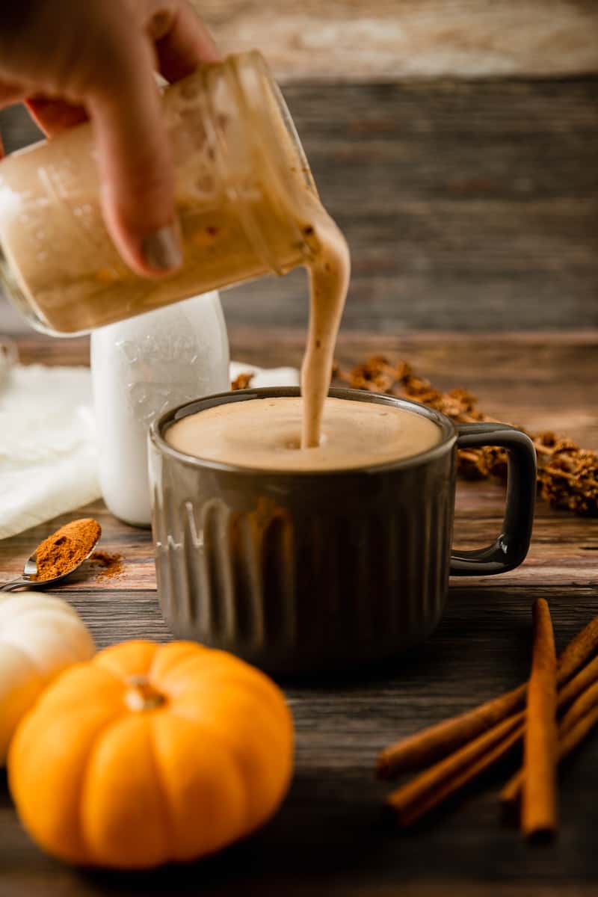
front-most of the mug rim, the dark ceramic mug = the dark ceramic mug
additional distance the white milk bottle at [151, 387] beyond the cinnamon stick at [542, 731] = 164 millimetres
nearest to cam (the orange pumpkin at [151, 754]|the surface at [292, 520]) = the orange pumpkin at [151, 754]
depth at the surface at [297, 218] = 451 millimetres
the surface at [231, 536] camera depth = 454 millimetres
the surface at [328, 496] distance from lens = 445 millimetres
